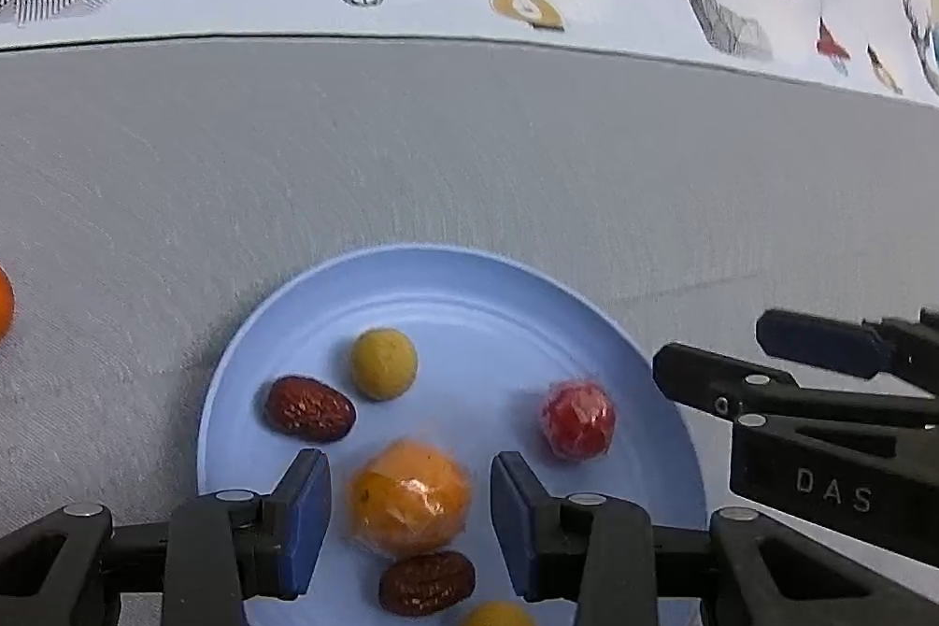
> Does the small orange fruit at pixel <411, 498> or the blue plate sit farther from the camera?
The blue plate
> Hey, how wide's the red fruit at pixel <576, 418>?
30 millimetres
> Depth to the red fruit at pixel <576, 418>, please.
263 millimetres
> From this photo, how wide is the small orange fruit at pixel <411, 498>?
39 millimetres
> Q: distance between the blue plate at pixel <493, 329> and the small orange fruit at pixel <411, 498>?
106 millimetres
